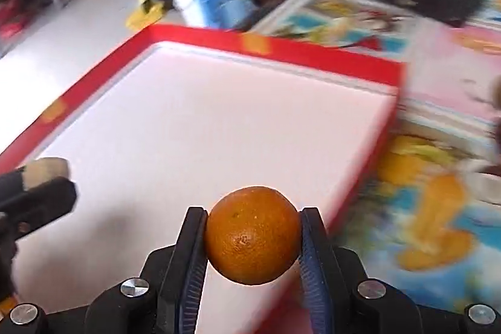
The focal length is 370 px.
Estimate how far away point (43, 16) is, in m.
3.306
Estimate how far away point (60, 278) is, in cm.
19.4
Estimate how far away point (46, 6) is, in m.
3.534
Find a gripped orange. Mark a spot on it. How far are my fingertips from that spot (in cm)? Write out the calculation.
Where the fingertips would meet: pixel (251, 224), depth: about 12.9 cm
Gripped orange: pixel (253, 234), depth: about 10.2 cm
Forward = object depth - fingertip depth = 10.2 - 12.9 = -2.7 cm
Right of the fingertips: about 0.0 cm
Down from the fingertips: about -0.5 cm
Total distance = sqrt(forward^2 + right^2 + down^2) = sqrt((-2.7)^2 + 0.0^2 + (-0.5)^2) = 2.7 cm
